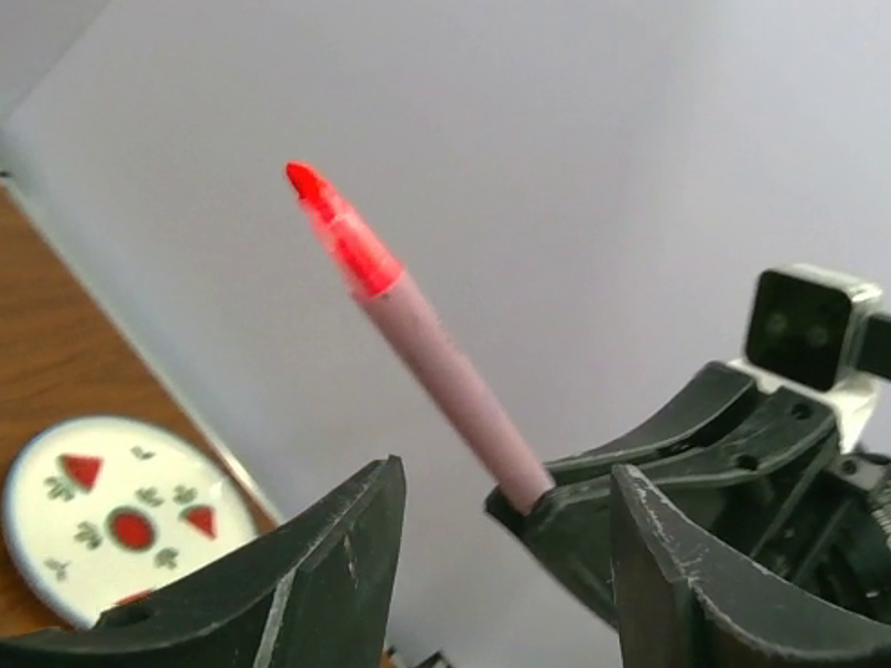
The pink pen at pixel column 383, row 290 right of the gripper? No.
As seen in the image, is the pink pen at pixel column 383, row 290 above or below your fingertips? Above.
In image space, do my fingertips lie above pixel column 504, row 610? Yes.
